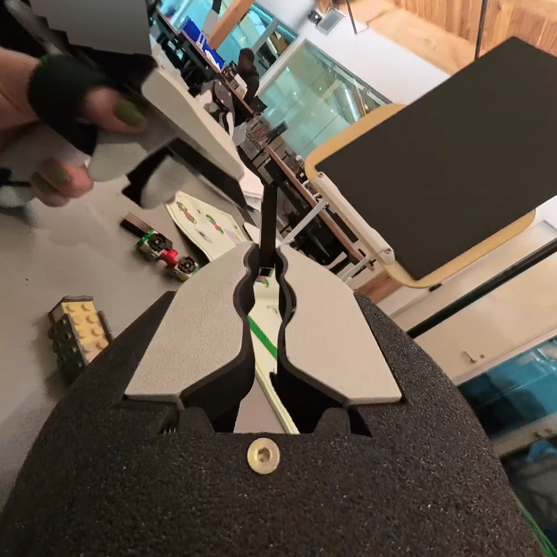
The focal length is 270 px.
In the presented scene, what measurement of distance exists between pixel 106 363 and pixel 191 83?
4442 millimetres

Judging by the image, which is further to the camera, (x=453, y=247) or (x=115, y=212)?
(x=453, y=247)

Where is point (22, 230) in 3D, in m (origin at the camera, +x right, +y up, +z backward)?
(-0.157, 0.030, -0.159)

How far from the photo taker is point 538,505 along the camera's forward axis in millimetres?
2419

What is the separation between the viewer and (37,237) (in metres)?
0.165

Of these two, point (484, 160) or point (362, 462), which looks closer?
point (362, 462)

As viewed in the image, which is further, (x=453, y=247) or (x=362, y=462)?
(x=453, y=247)

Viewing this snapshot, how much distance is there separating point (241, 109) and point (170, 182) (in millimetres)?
3583

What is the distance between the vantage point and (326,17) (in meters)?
4.674

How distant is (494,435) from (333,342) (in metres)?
4.146

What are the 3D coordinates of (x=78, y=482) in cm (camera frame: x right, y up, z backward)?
(-3.4, -3.4, -4.6)

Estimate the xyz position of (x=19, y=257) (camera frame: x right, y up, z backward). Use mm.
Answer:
(-147, 13, -149)

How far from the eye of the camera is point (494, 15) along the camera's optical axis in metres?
2.970

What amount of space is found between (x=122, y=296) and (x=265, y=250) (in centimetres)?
11.8

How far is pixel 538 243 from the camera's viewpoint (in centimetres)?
307.2

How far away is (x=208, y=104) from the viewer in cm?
71.7

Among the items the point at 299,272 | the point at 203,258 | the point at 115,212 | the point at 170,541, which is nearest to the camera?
the point at 170,541

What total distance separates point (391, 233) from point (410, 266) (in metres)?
0.062

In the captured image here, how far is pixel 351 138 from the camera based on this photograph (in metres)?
0.531

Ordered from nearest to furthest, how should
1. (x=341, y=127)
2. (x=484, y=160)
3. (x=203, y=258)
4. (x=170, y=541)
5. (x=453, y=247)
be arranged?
(x=170, y=541) < (x=203, y=258) < (x=453, y=247) < (x=484, y=160) < (x=341, y=127)

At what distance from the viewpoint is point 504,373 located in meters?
3.195

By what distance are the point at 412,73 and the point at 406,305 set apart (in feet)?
10.718

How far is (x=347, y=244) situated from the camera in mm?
1742
